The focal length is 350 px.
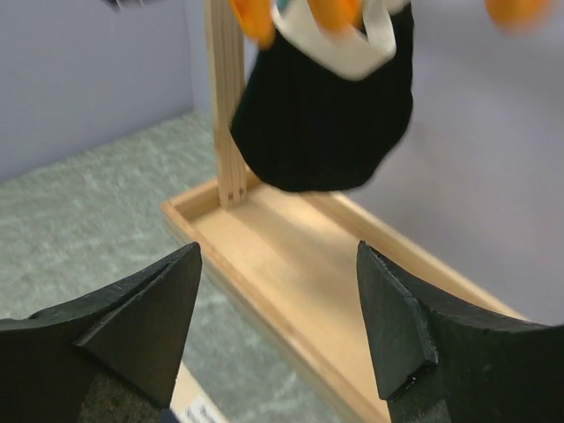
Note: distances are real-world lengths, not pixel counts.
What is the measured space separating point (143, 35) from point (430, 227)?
2.121 feet

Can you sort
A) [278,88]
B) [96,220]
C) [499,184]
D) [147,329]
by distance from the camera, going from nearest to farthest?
1. [147,329]
2. [278,88]
3. [499,184]
4. [96,220]

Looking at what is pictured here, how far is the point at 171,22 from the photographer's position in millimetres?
708

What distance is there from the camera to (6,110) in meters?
0.580

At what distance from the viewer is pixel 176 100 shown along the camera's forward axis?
0.809 meters

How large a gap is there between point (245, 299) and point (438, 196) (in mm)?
306

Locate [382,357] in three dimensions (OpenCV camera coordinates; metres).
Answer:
(0.030, 0.048, 0.111)

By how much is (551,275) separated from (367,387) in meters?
0.273

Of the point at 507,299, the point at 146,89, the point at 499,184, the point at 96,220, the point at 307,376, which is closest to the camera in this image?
the point at 307,376

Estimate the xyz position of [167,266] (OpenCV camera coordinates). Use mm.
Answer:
(-41, 19, 116)

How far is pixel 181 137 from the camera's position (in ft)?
2.466

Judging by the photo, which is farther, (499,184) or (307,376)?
(499,184)

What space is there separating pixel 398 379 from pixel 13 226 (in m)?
0.644

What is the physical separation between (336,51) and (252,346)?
1.125ft

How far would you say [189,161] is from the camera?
69.2cm

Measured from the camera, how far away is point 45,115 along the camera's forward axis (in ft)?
2.050

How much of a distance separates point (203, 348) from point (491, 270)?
0.407 meters

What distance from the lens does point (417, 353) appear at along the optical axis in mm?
79

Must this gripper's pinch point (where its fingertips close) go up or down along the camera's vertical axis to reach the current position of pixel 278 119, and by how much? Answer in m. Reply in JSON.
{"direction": "up", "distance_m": 0.109}

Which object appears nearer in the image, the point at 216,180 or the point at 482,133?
the point at 482,133

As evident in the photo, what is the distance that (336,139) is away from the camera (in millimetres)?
372

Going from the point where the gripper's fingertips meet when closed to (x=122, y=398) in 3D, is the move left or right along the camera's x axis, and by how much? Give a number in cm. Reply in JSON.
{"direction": "left", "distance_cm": 3.5}

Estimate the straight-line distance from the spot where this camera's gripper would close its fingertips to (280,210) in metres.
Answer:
0.449

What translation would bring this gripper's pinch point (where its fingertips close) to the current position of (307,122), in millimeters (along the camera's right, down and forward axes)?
(25, -106, 201)

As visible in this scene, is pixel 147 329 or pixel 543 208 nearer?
pixel 147 329

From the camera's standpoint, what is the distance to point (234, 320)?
45.0 centimetres

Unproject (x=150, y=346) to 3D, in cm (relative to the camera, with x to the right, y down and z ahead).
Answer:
(-4.0, 4.0, 9.9)
